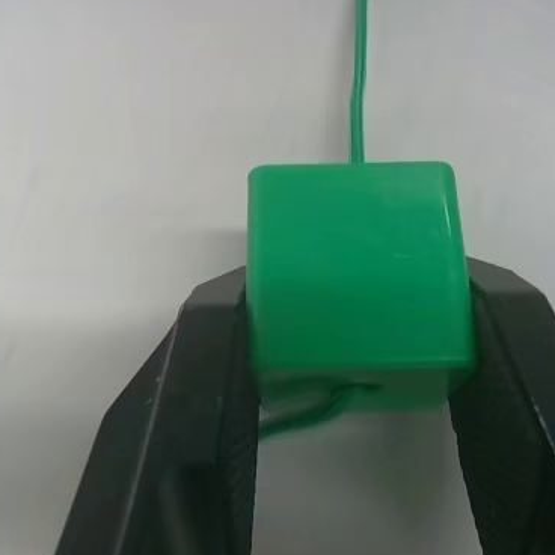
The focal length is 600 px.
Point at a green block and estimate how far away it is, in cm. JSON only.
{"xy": [359, 299], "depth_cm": 7.5}
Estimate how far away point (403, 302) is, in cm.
7.4
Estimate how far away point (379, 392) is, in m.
0.085
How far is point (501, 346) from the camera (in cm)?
6.7
